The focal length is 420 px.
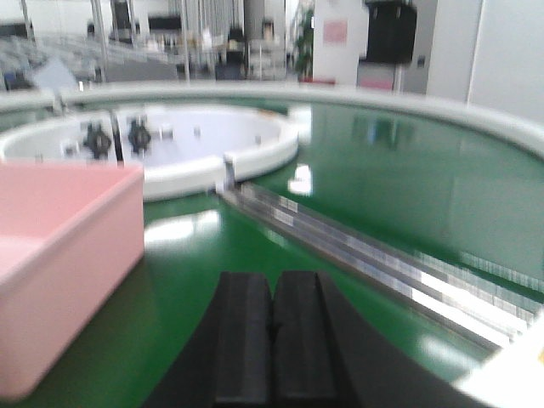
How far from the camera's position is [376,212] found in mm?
611

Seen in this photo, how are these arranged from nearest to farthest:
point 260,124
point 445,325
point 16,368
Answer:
point 16,368, point 445,325, point 260,124

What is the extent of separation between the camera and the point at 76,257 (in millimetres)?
356

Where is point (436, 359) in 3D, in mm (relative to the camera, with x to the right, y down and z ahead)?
(134, 137, 342)

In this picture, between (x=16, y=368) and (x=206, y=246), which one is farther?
(x=206, y=246)

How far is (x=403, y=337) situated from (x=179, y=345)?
19.2 centimetres

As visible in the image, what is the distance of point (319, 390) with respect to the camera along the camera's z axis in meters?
0.078

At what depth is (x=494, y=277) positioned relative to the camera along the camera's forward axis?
446 mm

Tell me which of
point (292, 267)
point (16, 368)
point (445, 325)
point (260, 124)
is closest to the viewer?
point (16, 368)

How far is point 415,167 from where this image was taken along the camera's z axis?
0.797 metres

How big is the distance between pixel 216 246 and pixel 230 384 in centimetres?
44.7

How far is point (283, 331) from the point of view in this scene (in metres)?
0.094

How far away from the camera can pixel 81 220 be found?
0.356m

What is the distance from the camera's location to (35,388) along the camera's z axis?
1.058 feet

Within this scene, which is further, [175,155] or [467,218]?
[175,155]

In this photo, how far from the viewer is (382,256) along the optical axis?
0.490 metres

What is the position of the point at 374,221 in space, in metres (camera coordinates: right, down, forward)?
(0.144, 0.043, 0.581)

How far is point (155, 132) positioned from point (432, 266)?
33.55 inches

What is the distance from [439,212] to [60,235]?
0.486 meters

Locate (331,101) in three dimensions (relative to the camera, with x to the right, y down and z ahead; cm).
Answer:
(21.7, -31.2, 148.6)

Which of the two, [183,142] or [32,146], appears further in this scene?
[183,142]

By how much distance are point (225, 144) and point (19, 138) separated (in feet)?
1.557

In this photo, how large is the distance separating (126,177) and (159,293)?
0.463 feet
